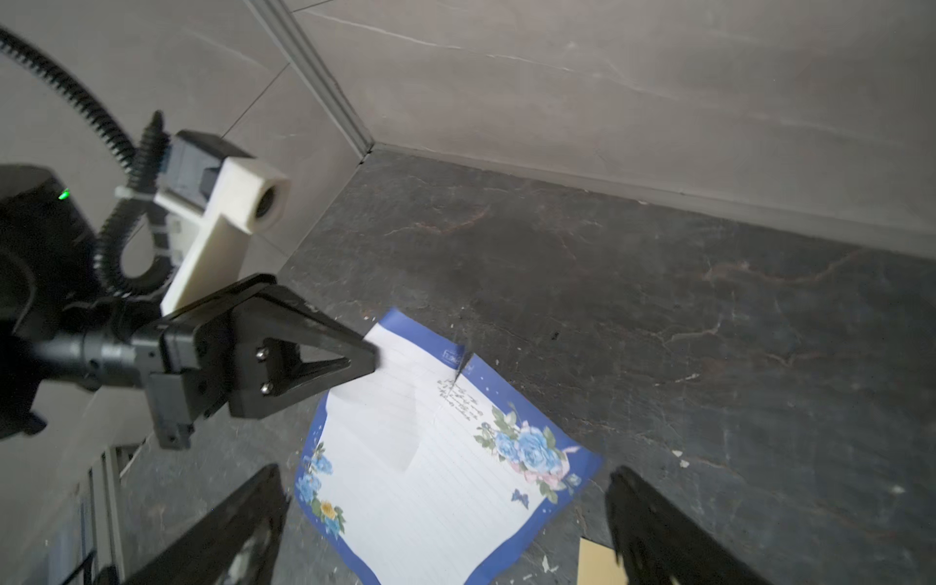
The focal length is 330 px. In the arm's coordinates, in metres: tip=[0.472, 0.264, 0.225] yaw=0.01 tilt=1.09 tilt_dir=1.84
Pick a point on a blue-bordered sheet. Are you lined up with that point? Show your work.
Blue-bordered sheet: pixel (437, 474)
Going straight down, the gripper lands at: (518, 492)
Gap right in the picture ≈ -0.052 m
Gap up in the picture ≈ 0.011 m
Picture right, in the arm's axes = (cos(yaw), sin(yaw)) = (cos(0.01), sin(0.01)) = (1.000, 0.010)
Picture up, in the arm's axes = (-sin(yaw), cos(yaw)) = (-0.010, 1.000)
Move = gap right × picture right + gap up × picture up = -0.052 × (1.000, 0.010) + 0.011 × (-0.010, 1.000) = (-0.052, 0.010) m
Target = tip + move = (0.472, 0.264) + (-0.052, 0.010) = (0.420, 0.274) m
Distance to move = √((-0.052)² + 0.010²) = 0.053 m
Lined up (within 0.02 m)? 0.053 ≥ 0.02, so no
